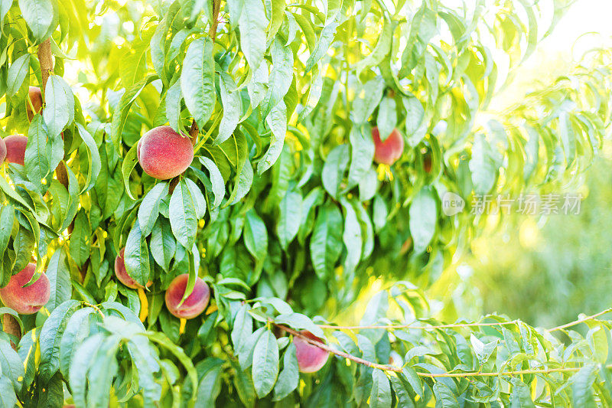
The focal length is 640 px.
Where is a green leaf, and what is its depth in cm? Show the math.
Pixel: (199, 80)
Endpoints: (199, 38), (200, 128)
Size in the image = √((200 − 199)² + (128 − 38)²) = 90 px
Real size ≈ 9.5 cm
Distance from the camera = focal length × real size / size in the image = 640 × 9.5 / 90 = 67.6 cm
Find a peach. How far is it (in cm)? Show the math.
Pixel: (164, 152)
Endpoints: (136, 149), (193, 156)
Size in the image = √((193 − 136)² + (156 − 149)²) = 57 px
Real size ≈ 6.7 cm
Distance from the camera = focal length × real size / size in the image = 640 × 6.7 / 57 = 75.2 cm
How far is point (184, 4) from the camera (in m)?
0.669
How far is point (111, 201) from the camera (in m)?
0.880
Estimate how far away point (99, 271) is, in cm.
86.1
